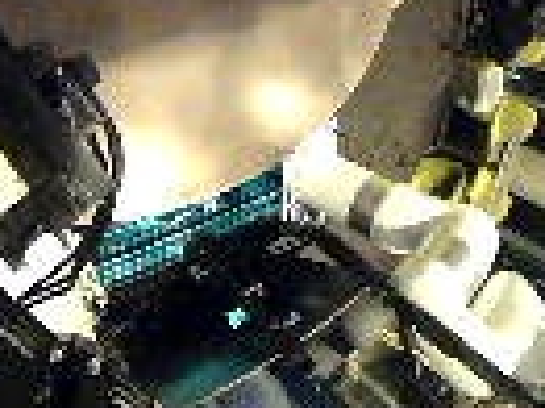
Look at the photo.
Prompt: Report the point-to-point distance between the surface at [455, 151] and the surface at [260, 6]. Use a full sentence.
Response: The vector from the surface at [455, 151] to the surface at [260, 6] has a length of 3.03 m.

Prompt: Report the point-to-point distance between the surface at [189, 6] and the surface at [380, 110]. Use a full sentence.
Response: The vector from the surface at [189, 6] to the surface at [380, 110] has a length of 1.93 m.

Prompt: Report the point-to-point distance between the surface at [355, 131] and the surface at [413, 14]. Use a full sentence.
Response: The vector from the surface at [355, 131] to the surface at [413, 14] has a length of 0.92 m.

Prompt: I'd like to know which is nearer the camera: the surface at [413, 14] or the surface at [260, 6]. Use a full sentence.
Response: Depth-wise, of the surface at [413, 14] and the surface at [260, 6], the nearer is the surface at [260, 6].

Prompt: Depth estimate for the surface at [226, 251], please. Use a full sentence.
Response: Seen from the camera, the surface at [226, 251] lies at a depth of 0.52 m.

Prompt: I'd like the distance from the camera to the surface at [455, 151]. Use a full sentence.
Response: The surface at [455, 151] has a depth from the camera of 2.80 m.

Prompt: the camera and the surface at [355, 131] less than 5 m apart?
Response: yes

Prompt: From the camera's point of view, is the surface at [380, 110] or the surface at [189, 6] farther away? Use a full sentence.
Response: Between the surface at [380, 110] and the surface at [189, 6], the one that lies farther from the camera is the surface at [380, 110].

